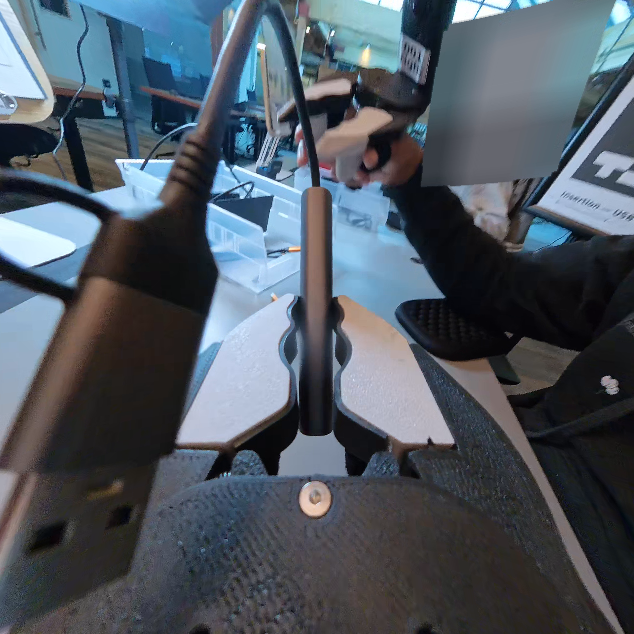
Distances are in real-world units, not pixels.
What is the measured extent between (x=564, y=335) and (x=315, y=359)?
1.442 ft

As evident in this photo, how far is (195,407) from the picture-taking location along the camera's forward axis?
0.234 feet

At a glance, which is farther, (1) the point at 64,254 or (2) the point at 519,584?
(1) the point at 64,254

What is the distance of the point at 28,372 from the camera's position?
0.735ft

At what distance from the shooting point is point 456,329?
398 millimetres

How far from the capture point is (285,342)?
97mm

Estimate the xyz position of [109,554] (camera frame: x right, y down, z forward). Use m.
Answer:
(-0.030, 0.034, 0.038)

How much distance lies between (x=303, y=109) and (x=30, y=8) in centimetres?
621.2

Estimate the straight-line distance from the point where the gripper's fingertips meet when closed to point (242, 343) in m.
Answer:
0.059

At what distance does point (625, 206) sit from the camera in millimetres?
532

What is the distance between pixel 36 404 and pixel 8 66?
18.78 inches

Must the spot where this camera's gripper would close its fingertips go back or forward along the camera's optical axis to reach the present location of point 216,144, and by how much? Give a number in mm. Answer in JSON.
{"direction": "back", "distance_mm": 87}

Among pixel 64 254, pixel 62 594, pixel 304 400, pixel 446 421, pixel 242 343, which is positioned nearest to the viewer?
pixel 62 594

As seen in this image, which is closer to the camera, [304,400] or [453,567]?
[453,567]

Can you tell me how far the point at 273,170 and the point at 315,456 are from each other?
0.973m

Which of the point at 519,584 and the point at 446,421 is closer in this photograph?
the point at 519,584

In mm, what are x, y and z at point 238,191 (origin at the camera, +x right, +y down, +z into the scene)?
(-165, -265, 562)

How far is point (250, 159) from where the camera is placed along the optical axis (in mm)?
4588

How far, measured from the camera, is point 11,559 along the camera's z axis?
0.108ft

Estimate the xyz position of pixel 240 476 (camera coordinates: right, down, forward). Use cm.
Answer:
(-1.6, 3.3, 5.5)

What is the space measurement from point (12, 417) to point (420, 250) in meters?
0.492

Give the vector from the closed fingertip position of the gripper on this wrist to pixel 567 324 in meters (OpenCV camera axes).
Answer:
(0.345, 0.019, 0.222)

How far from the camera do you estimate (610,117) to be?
52.6 cm

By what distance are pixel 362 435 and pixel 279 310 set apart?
61 millimetres

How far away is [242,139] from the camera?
14.489 feet

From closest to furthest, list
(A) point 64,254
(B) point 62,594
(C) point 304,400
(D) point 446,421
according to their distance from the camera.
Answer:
1. (B) point 62,594
2. (D) point 446,421
3. (C) point 304,400
4. (A) point 64,254

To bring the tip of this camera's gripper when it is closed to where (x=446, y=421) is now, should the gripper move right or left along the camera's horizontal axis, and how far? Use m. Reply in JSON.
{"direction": "right", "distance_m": 0.034}
